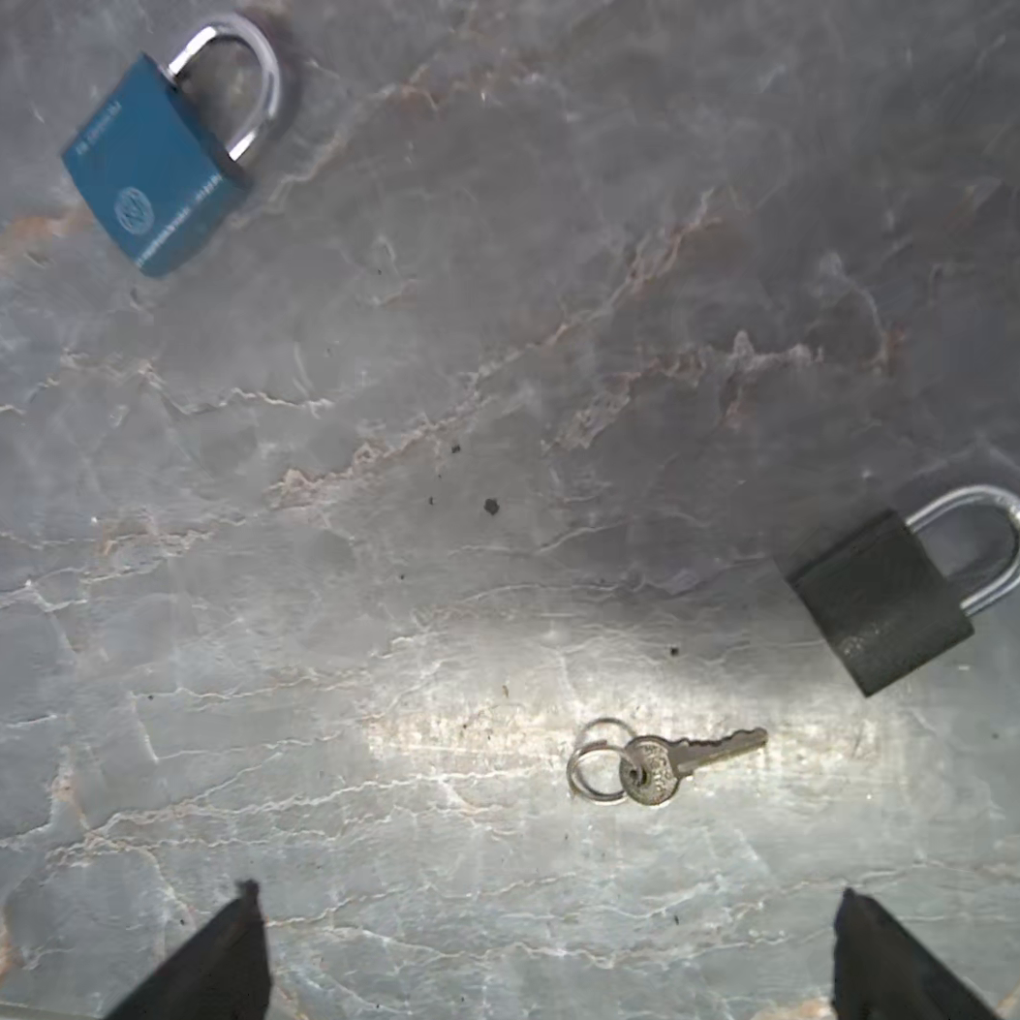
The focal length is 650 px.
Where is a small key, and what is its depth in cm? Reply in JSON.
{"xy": [660, 760], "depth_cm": 17.5}
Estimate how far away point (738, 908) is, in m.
0.179
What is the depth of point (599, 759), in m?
0.180
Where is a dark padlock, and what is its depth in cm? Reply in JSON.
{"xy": [892, 615], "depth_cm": 14.9}
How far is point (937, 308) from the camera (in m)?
0.149
